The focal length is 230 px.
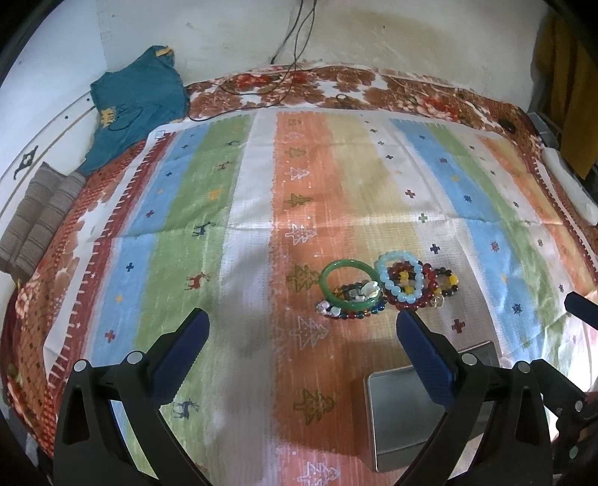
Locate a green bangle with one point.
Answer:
[346,263]

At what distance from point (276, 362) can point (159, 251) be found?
0.767ft

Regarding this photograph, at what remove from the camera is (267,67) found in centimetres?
68.7

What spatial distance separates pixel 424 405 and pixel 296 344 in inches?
6.05

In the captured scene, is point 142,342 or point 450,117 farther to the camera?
point 450,117

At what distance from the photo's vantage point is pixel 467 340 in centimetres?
21.7

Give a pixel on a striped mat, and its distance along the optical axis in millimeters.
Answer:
(187,224), 324 millimeters

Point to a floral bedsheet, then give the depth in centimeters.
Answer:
(336,86), 63.8 centimeters

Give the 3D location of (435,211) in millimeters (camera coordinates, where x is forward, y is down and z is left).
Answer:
(333, -58, -220)

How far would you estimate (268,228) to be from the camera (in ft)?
1.049

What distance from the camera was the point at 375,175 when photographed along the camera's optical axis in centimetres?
38.5

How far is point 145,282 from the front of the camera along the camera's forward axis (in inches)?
10.55

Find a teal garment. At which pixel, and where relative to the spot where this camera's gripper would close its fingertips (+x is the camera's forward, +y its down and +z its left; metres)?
[138,97], offset (0.393, -0.562, 0.581)

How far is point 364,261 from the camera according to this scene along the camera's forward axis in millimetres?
291

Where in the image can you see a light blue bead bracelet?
(381,274)

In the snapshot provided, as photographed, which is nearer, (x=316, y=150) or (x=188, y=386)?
(x=188, y=386)

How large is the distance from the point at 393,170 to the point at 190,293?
39.7 centimetres

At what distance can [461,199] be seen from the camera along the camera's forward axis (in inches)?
13.98

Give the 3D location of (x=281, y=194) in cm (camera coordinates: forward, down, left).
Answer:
(36.0, -8.3, 3.4)

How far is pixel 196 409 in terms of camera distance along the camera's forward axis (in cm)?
17.7

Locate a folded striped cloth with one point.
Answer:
(34,220)

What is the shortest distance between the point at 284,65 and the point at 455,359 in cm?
98.0

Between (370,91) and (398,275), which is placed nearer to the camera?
(398,275)
